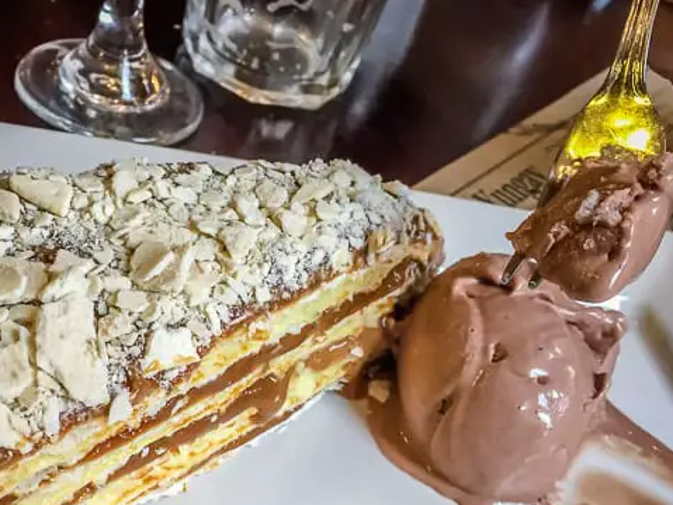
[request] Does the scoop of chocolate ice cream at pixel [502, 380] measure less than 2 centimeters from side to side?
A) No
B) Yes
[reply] A
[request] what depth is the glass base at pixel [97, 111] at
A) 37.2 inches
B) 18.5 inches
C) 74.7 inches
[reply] B
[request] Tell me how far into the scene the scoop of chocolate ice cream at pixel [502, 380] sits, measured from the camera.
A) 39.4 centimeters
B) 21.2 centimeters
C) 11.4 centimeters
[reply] A
